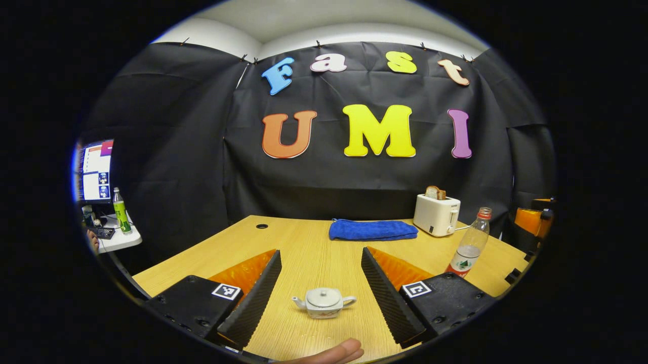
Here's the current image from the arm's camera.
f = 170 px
point (355, 117) camera distance - 71 centimeters
range point (260, 142) to point (346, 75) - 67 centimeters
closest between point (346, 75) and point (447, 166) - point (447, 166)
depth reading for point (406, 180) - 66 centimeters
range point (355, 117) to point (200, 191) - 91 centimeters
farther of point (260, 142) and point (370, 130) - point (260, 142)
depth to point (200, 191) - 69 centimeters
